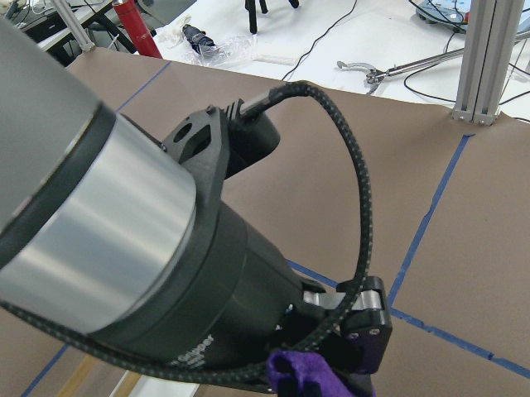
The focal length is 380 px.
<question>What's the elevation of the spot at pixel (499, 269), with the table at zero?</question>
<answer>Its height is 0.0 centimetres.</answer>
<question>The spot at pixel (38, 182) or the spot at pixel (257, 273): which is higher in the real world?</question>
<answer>The spot at pixel (38, 182) is higher.</answer>
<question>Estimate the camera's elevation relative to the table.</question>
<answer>It's 51.7 centimetres up.</answer>
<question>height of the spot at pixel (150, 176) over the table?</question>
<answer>It's 42.2 centimetres up.</answer>
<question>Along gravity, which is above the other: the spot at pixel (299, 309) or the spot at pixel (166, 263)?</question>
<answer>The spot at pixel (166, 263) is higher.</answer>
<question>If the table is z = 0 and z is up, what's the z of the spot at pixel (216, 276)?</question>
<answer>It's 37.7 centimetres up.</answer>
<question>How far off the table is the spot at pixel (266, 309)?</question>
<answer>Its height is 34.2 centimetres.</answer>
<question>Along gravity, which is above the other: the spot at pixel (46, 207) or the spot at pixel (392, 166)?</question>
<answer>The spot at pixel (46, 207) is higher.</answer>
